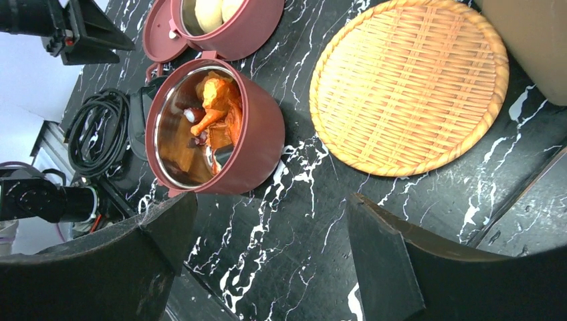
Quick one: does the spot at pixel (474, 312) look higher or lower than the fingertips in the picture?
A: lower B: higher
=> A
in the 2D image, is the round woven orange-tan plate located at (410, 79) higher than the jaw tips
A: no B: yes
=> B
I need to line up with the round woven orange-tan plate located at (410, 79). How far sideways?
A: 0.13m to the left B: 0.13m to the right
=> B
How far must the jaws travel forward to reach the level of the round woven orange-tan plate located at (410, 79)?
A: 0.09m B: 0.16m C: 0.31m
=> B
